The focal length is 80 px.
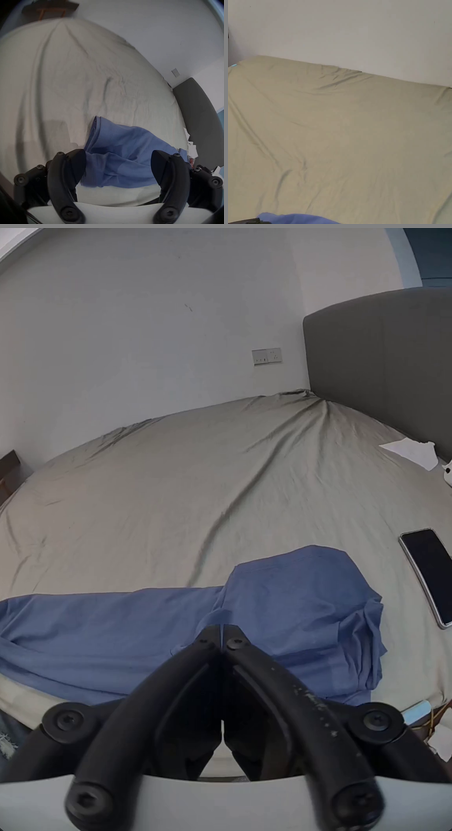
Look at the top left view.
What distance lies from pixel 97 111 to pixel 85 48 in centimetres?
28.3

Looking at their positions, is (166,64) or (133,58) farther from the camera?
(166,64)

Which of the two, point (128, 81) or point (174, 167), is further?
point (128, 81)

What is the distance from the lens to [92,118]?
0.170m

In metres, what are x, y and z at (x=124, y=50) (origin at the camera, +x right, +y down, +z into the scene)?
(0.092, -0.503, 0.555)

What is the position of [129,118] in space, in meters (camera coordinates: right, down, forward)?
(0.051, 0.018, 0.235)

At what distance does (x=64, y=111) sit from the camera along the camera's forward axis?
0.464ft

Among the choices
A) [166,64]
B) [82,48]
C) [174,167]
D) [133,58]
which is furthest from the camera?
[166,64]

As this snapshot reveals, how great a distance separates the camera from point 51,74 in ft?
0.490

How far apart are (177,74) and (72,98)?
5.459 ft

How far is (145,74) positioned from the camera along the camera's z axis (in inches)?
21.28

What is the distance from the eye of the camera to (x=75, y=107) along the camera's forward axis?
157 mm

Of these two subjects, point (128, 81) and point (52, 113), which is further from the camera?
point (128, 81)

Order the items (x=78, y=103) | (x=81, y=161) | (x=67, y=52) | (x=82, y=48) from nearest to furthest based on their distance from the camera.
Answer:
1. (x=81, y=161)
2. (x=78, y=103)
3. (x=67, y=52)
4. (x=82, y=48)

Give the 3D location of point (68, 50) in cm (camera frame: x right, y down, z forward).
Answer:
(-15.5, -20.6, 20.8)

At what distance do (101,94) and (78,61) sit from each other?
0.137 metres

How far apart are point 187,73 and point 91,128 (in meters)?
1.767

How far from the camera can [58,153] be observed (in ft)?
0.224

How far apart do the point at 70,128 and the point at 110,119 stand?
0.305ft

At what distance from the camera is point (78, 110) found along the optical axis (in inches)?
6.25

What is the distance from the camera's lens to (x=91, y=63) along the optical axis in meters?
0.244

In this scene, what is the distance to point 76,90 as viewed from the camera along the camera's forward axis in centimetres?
17.4

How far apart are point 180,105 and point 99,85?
1.354m
